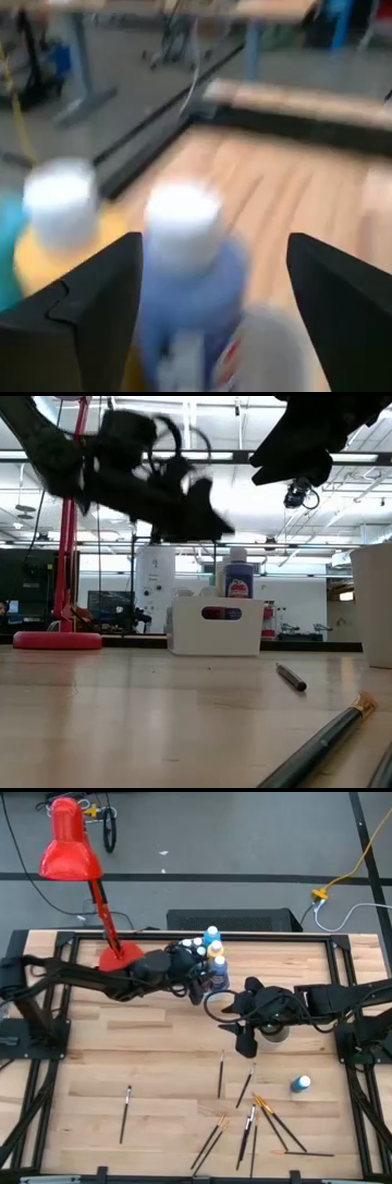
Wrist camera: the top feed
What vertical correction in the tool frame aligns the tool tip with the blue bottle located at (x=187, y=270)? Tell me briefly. Target offset 1.7 cm down.
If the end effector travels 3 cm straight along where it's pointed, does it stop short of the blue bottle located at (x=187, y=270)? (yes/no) no
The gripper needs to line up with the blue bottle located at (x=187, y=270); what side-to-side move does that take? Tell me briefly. Probably 0.9 cm left.
